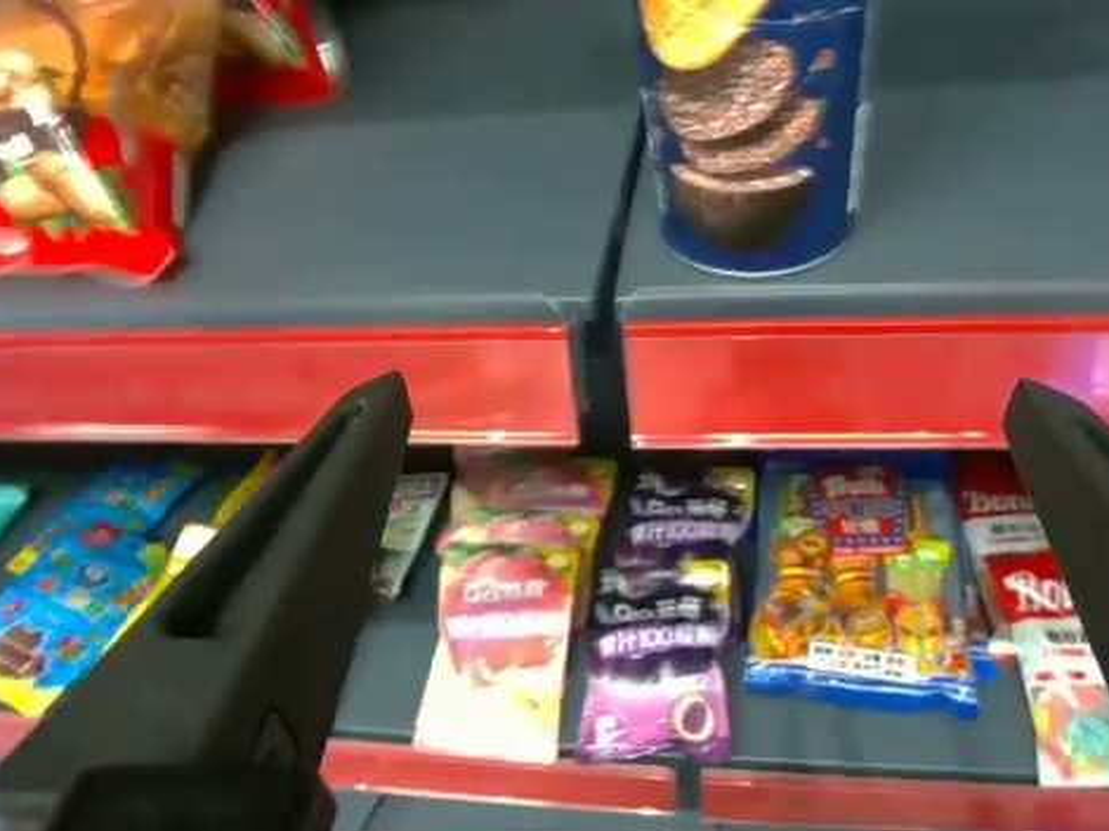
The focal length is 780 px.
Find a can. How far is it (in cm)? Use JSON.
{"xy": [753, 62], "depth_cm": 19.2}
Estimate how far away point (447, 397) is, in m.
0.254
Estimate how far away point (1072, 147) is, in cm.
26.8
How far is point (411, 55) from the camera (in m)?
0.392
